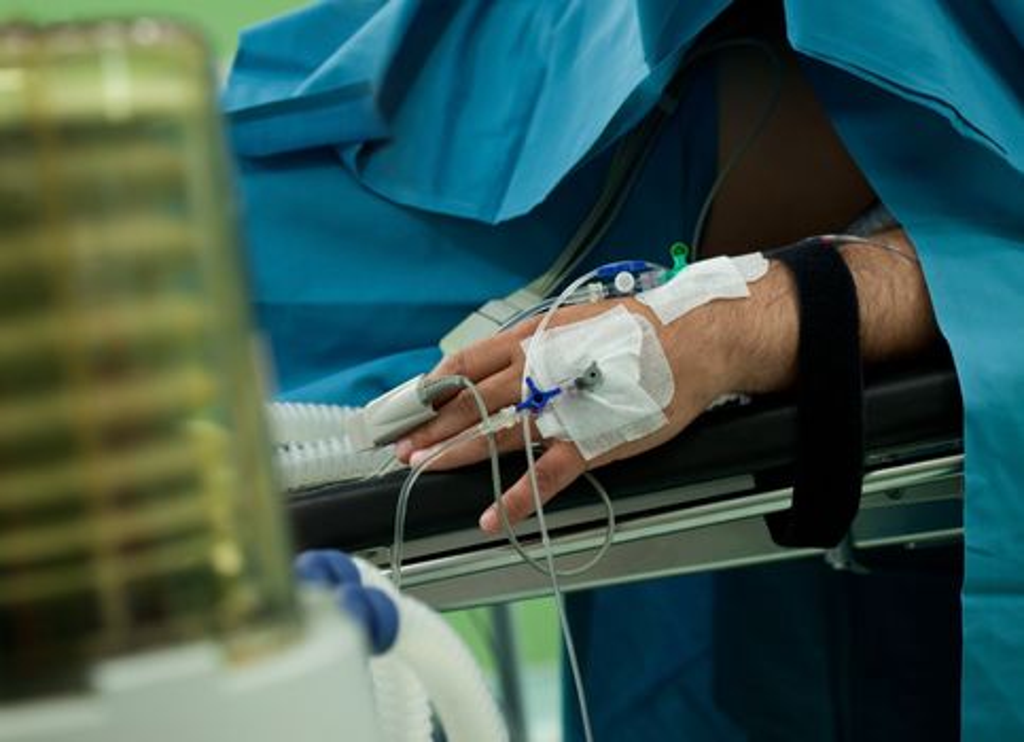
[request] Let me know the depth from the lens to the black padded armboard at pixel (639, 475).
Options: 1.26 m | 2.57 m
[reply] 1.26 m
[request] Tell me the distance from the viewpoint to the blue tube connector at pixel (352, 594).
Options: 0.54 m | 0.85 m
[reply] 0.85 m
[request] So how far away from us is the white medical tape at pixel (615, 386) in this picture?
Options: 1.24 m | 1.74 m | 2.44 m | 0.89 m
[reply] 1.24 m
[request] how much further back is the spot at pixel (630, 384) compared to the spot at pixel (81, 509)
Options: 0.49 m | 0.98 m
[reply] 0.49 m
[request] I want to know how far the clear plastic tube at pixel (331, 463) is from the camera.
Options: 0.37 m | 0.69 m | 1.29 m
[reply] 1.29 m
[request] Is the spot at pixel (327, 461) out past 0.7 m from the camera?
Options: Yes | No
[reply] Yes
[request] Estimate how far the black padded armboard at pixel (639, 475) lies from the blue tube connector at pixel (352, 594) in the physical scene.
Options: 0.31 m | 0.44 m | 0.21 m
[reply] 0.44 m
